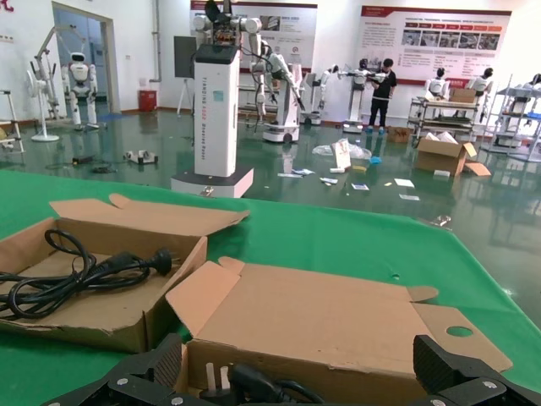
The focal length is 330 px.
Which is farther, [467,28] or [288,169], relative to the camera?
[467,28]

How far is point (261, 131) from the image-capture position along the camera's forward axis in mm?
6087

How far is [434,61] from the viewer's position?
610.4 cm

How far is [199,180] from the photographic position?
2.511 m

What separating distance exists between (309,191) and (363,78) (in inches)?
152.90

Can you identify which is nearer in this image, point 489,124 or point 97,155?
point 97,155

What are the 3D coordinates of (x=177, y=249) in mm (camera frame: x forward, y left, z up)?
(496, 141, -67)

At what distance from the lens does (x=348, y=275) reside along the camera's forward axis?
1.673 ft

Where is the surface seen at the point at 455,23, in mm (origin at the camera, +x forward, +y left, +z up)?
(5880, -3285, 3264)

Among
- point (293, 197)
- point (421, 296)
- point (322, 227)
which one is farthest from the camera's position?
point (293, 197)

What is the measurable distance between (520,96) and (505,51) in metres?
1.203

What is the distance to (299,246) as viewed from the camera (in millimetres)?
588

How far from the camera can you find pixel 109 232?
1.656ft

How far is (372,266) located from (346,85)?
6.508 meters

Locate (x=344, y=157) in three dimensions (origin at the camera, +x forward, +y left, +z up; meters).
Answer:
(4.271, -0.929, 0.608)

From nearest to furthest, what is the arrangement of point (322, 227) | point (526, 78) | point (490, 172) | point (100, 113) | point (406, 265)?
point (406, 265), point (322, 227), point (490, 172), point (526, 78), point (100, 113)

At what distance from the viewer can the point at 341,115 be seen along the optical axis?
6.593m

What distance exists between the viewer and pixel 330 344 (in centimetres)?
31.0

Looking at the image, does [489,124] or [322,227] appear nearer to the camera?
[322,227]

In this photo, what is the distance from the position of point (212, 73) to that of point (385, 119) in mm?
4696

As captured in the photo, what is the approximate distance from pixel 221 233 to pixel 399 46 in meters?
6.782

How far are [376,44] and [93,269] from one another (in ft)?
22.779

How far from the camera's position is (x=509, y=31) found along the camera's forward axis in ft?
18.772
